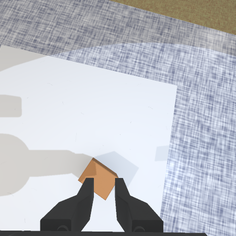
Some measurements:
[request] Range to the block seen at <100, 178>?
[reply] approx. 16.0 centimetres
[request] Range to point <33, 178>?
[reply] approx. 17.6 centimetres
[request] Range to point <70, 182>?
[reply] approx. 18.1 centimetres
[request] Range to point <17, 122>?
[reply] approx. 18.8 centimetres
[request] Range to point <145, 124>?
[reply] approx. 21.2 centimetres
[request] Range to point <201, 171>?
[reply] approx. 20.9 centimetres
